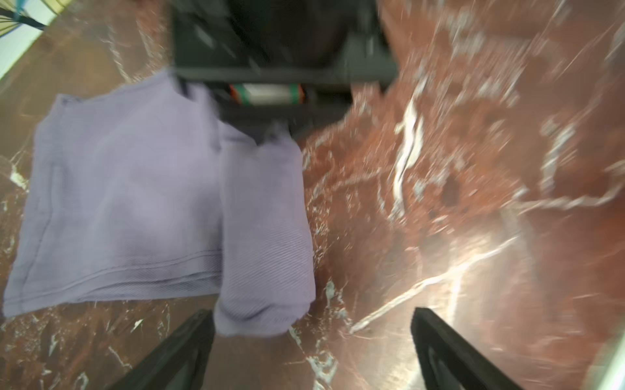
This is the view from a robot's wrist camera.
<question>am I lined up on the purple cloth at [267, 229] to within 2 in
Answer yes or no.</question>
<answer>Yes</answer>
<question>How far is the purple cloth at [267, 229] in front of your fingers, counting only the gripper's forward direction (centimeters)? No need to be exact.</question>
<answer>6 cm</answer>
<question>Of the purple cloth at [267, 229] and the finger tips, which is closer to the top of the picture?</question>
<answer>The purple cloth at [267, 229]</answer>
